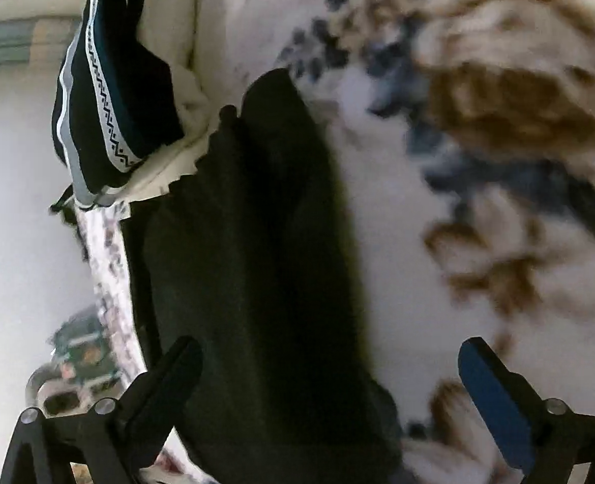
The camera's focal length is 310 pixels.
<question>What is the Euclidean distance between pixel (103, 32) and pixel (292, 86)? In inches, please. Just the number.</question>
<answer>6.5</answer>
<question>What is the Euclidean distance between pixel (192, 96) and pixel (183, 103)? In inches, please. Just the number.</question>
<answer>0.5</answer>
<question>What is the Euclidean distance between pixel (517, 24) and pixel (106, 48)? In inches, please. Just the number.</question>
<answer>10.3</answer>
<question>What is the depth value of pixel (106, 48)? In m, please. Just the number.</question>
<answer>0.171</answer>
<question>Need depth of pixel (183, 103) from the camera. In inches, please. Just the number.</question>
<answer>9.2</answer>
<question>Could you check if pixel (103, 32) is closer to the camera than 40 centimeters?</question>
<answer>Yes</answer>
